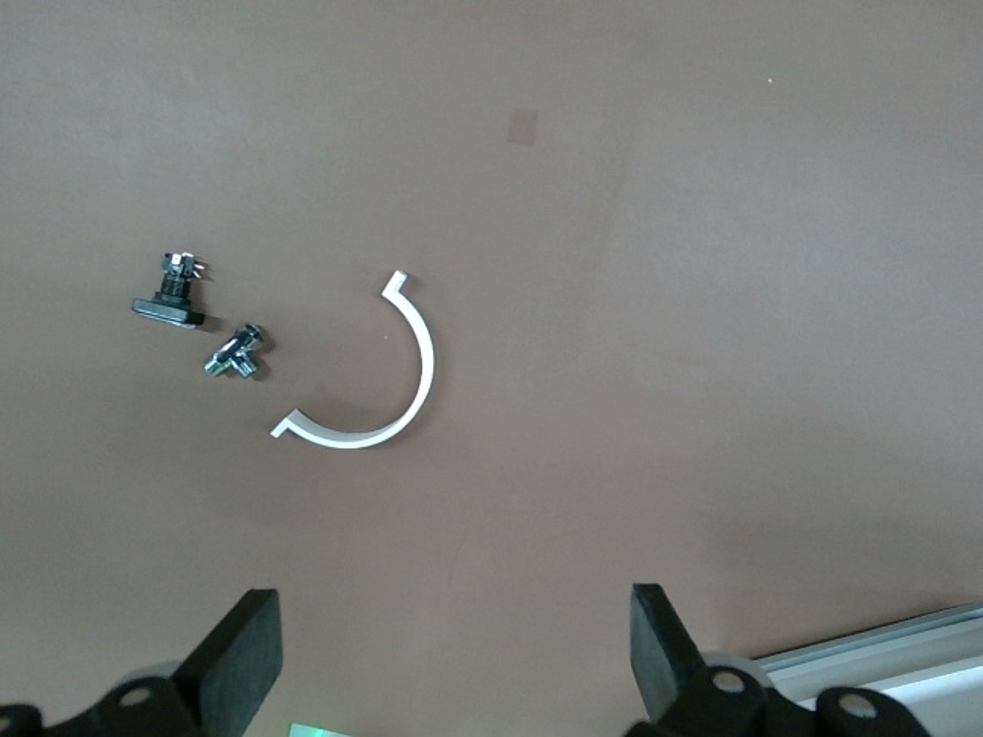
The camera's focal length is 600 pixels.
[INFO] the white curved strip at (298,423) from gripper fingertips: 43.6 cm.
